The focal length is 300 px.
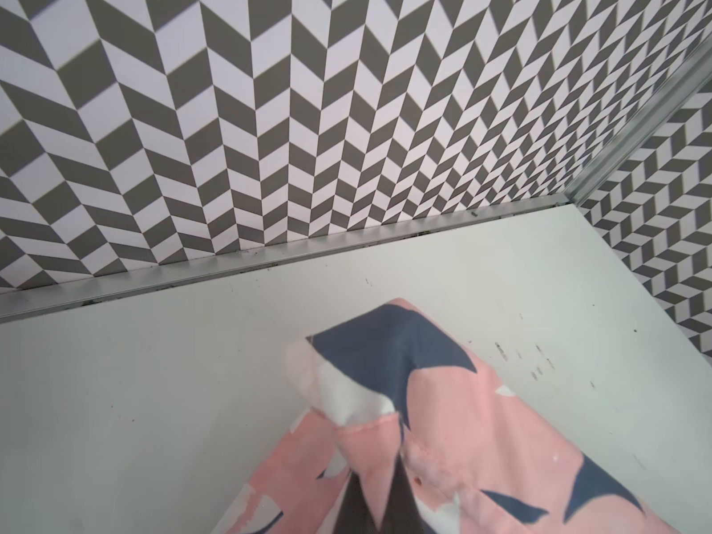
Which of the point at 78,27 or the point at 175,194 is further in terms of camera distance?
the point at 175,194

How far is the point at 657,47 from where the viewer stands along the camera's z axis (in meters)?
0.344

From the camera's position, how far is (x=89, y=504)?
0.588 ft

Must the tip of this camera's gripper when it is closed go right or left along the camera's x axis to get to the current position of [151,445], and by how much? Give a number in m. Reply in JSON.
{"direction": "left", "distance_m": 0.143}

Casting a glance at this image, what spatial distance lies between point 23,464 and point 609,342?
1.792 feet

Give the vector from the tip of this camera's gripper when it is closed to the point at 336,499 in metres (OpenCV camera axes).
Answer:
(-0.012, 0.083, 0.090)

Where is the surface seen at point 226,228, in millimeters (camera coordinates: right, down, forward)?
(-122, -33, 281)

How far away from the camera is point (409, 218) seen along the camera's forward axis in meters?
0.400

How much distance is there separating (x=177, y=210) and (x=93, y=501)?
193mm

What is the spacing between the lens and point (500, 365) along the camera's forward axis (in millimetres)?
305

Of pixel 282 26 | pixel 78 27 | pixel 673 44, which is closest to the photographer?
pixel 78 27

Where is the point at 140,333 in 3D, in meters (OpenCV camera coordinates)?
(-0.181, 0.052, 0.247)

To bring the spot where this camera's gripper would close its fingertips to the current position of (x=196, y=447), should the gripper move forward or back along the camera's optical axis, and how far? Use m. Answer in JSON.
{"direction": "forward", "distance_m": 0.116}

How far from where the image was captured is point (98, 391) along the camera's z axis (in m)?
0.216

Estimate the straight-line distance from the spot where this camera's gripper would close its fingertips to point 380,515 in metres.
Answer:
0.031

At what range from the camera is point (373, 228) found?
1.227ft

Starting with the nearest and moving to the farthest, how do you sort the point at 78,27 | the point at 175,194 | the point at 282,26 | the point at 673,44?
1. the point at 78,27
2. the point at 282,26
3. the point at 175,194
4. the point at 673,44

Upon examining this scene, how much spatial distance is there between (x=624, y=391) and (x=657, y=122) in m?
0.376

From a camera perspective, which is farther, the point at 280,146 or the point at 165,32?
the point at 280,146

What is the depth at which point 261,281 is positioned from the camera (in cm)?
29.5

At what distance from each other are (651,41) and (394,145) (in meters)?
0.307

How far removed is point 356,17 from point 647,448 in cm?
44.5

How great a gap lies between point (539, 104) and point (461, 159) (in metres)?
0.093

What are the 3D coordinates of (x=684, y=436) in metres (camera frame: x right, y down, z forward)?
(0.352, 0.170, 0.315)

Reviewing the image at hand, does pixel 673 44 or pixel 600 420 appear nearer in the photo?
pixel 600 420

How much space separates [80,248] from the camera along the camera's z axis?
23.6 centimetres

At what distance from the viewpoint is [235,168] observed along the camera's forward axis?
23.5cm
